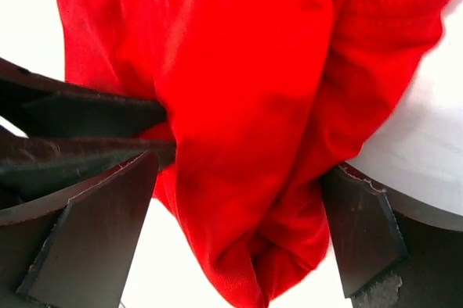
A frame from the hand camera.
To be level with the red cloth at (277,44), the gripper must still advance 1.5 cm.
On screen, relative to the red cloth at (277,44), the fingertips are lower.
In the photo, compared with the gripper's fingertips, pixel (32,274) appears lower.
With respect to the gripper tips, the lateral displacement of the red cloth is 1.6 cm right.
